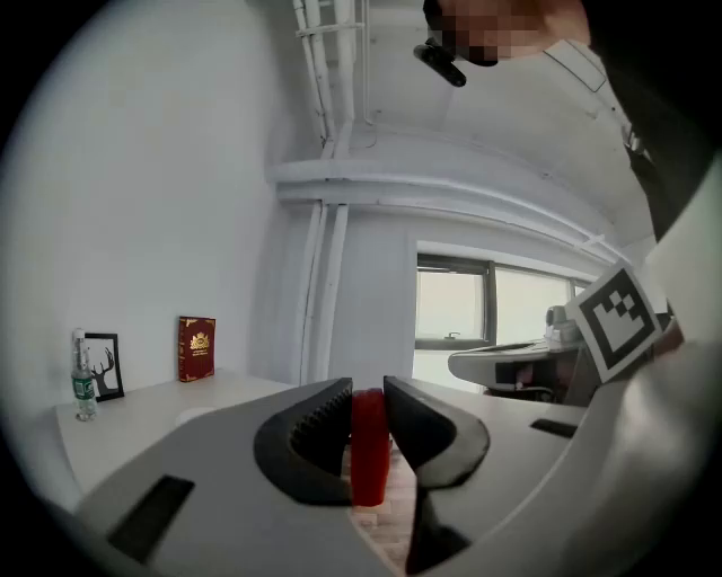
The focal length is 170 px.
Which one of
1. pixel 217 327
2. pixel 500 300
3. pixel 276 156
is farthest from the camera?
pixel 500 300

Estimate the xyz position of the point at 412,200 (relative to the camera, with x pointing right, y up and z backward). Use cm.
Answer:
(35.0, 64.4, -110.8)

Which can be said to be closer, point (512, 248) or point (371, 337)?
point (371, 337)

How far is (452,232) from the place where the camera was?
137.6cm

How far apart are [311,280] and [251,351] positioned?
0.632 meters

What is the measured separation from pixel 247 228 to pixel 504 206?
190.3 centimetres

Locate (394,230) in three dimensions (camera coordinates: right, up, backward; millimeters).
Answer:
(258, 497, -1361)

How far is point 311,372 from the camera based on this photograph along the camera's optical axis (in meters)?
1.047

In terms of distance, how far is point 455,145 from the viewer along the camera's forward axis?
1383mm

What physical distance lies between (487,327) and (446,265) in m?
0.792

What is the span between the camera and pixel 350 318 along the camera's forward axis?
4.039 feet

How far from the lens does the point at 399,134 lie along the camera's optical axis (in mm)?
1404

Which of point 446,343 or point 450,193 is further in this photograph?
point 446,343

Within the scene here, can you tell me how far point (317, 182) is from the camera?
3.665 feet

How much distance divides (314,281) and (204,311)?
2.185 ft

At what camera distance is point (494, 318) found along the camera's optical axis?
148.8 centimetres

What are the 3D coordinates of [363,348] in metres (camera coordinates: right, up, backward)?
(0.004, -0.430, -1.199)

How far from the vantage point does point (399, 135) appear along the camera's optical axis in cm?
140.0

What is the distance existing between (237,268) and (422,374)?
1697mm

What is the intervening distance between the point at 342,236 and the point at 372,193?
0.376 metres

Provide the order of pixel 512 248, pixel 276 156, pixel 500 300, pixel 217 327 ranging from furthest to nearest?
1. pixel 500 300
2. pixel 512 248
3. pixel 276 156
4. pixel 217 327

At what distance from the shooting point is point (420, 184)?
3.526ft

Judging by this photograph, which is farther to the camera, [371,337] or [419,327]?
[419,327]
